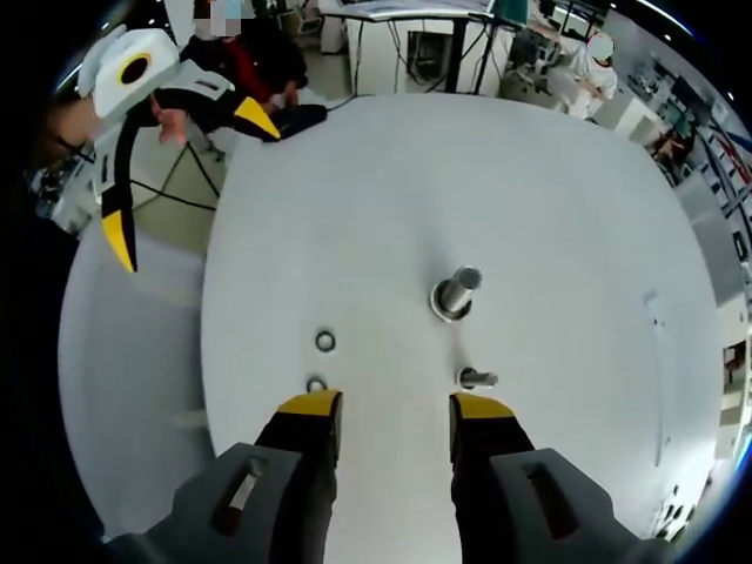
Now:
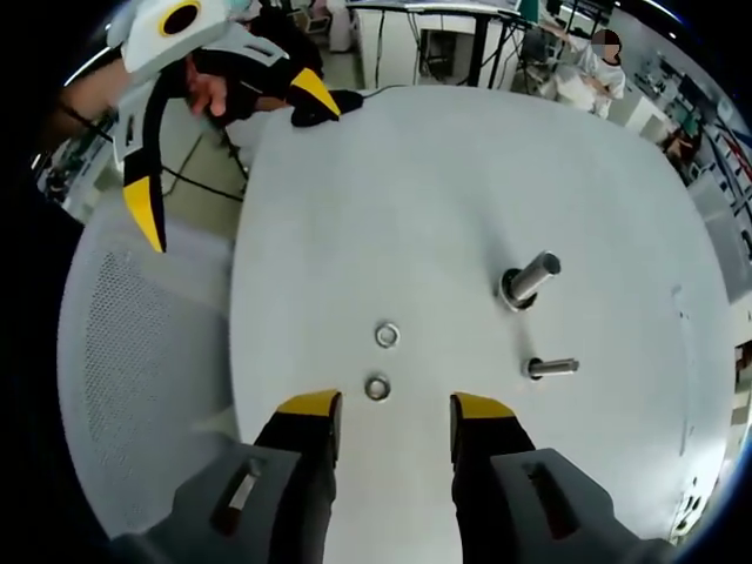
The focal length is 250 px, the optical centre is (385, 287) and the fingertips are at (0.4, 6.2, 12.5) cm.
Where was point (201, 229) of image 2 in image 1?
[176, 246]
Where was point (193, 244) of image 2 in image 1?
[169, 260]
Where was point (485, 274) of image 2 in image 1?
[422, 286]
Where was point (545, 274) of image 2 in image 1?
[465, 289]
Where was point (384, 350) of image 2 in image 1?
[324, 354]
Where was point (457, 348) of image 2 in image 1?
[389, 355]
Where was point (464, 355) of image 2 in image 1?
[396, 362]
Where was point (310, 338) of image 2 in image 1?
[263, 344]
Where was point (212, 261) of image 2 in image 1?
[188, 272]
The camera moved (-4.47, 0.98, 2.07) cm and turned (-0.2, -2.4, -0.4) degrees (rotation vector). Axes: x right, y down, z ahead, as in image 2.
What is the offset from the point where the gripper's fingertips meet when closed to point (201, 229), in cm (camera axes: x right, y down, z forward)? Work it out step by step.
In image 1: (176, 246)
Lens distortion: noticeable, but triangulation still works here
With the camera's turn undone = (176, 246) rotated by (0.2, 2.4, 0.4) degrees = (193, 245)
Parallax in y = 245 − 229 = 16 px
Pixels from centre = 245 − 287 = -42 px
Depth = (focal length × move down − pixels from centre × move ahead) ÷ parallax = (250 × 0.98 − (-42) × 2.07) ÷ 16 = (245 − (-86.94)) ÷ 16 = 331.94 ÷ 16 = 20.7 cm
Right of the camera ≈ -19.5 cm
Down from the camera ≈ -6.2 cm
From the fingertips = (right, down, depth) − fingertips = (-19.5, -6.2, 20.7) − (0.4, 6.2, 12.5) = (-19.9, -12.4, 8.2) cm
Between the fingers? no
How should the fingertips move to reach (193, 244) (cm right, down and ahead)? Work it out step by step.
In image 1: (169, 260)
Lens distortion: noticeable, but triangulation still works here
With the camera's turn undone = (169, 260) rotated by (0.2, 2.4, 0.4) degrees = (187, 259)
Parallax in y = 259 − 244 = 15 px
Pixels from centre = 259 − 287 = -28 px
Depth = (focal length × move down − pixels from centre × move ahead) ÷ parallax = (250 × 0.98 − (-28) × 2.07) ÷ 15 = (245 − (-57.96)) ÷ 15 = 302.96 ÷ 15 = 20.2 cm
Right of the camera ≈ -20.1 cm
Down from the camera ≈ -4.5 cm
From the fingertips = (right, down, depth) − fingertips = (-20.1, -4.5, 20.2) − (0.4, 6.2, 12.5) = (-20.5, -10.7, 7.7) cm
Between the fingers? no
